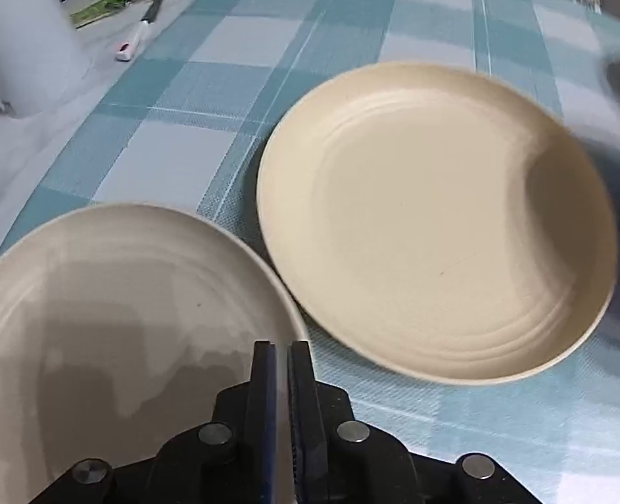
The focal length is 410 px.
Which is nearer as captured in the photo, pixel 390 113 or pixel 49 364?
pixel 49 364

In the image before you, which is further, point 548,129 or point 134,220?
point 548,129

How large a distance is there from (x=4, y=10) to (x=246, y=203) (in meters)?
0.397

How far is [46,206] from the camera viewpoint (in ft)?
0.757

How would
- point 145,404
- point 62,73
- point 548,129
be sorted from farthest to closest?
point 62,73
point 548,129
point 145,404

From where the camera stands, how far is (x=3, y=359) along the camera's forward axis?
143 mm

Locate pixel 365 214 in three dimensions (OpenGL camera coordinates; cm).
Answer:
(3.0, 2.0, -21.5)

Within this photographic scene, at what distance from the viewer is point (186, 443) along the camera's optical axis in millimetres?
67

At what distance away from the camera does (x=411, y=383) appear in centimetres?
17.2

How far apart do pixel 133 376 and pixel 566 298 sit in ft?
0.680

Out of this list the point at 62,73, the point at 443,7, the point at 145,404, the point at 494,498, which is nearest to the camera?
the point at 494,498

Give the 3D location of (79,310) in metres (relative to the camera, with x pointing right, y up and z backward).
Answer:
(-0.100, -0.026, -0.154)

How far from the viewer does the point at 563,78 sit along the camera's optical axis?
273 mm

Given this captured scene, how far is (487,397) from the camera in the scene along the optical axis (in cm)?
16.7

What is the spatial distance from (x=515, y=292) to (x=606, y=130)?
0.184 metres

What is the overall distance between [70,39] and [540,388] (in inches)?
23.28

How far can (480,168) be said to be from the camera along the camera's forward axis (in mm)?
222

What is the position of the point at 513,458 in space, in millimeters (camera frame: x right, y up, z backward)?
(96, -94, -151)

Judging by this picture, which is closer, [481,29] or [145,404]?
[145,404]

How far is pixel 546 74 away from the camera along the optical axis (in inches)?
10.81

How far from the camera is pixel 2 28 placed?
1.008ft

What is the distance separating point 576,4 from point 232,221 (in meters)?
0.494

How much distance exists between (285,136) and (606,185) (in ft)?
0.717
